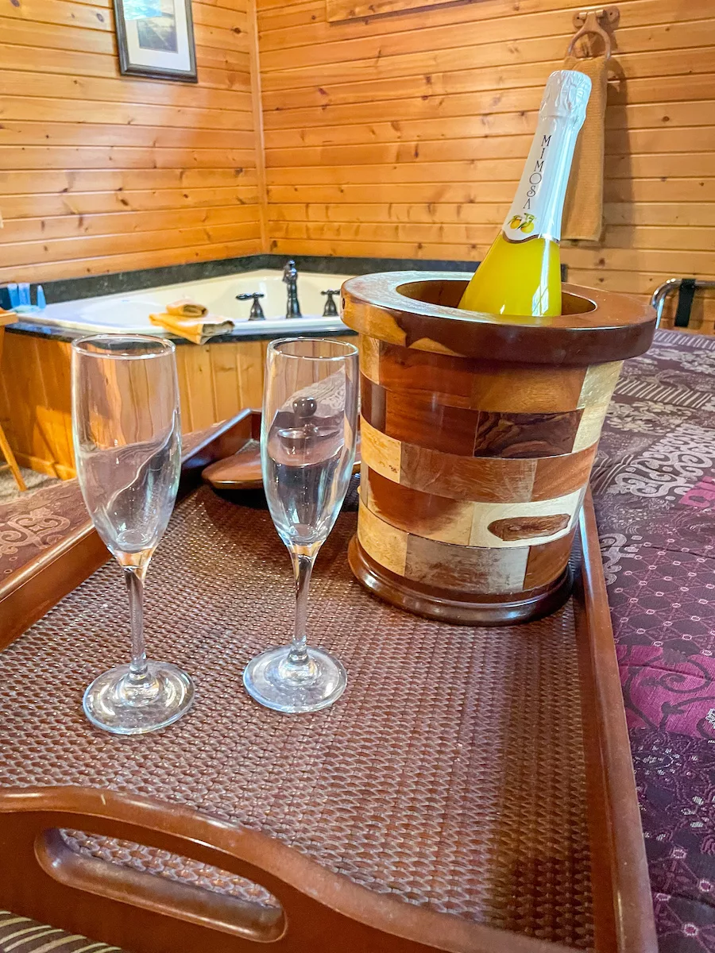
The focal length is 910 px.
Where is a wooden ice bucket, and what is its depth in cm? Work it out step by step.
Pixel: (480, 440)
Edge pixels: (448, 620), (500, 318)
Size in the image = √((500 - 448)² + (620 - 318)²) = 306 px
Real size ≈ 20.4 cm
Distance from the camera = focal length · real size / size in the image = 910 · 20.4 / 306 = 60.7 cm
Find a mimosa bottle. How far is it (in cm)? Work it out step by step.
Pixel: (534, 213)
Edge pixels: (505, 314), (573, 71)
Size in the image = √((573 - 505)² + (314 - 71)²) = 252 px
Real size ≈ 18.5 cm
Distance from the camera = focal length · real size / size in the image = 910 · 18.5 / 252 = 66.8 cm
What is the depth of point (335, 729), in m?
0.57
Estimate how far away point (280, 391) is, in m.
0.58
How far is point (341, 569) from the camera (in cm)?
68.4
